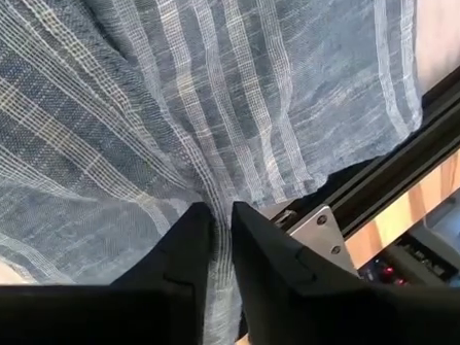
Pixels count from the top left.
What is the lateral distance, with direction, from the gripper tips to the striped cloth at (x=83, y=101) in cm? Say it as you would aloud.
five centimetres to the left
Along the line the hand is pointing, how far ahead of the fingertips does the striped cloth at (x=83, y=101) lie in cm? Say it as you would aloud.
four centimetres
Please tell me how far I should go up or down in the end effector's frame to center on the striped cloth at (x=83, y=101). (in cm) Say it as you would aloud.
three centimetres up
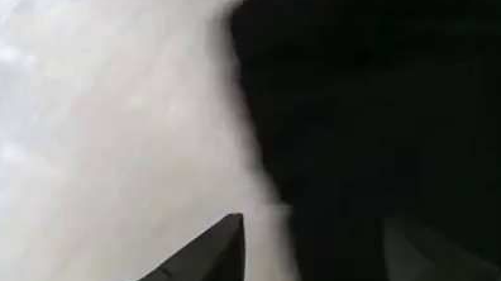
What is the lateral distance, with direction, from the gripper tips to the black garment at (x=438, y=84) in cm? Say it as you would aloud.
six centimetres to the right
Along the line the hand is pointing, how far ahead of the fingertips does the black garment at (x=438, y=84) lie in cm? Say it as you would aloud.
nine centimetres
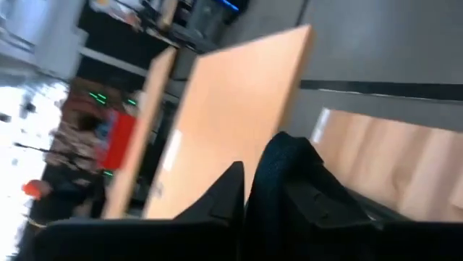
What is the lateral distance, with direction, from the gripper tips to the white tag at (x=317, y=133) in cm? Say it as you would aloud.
fifteen centimetres to the right
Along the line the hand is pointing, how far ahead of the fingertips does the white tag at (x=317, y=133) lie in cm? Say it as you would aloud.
thirty-three centimetres
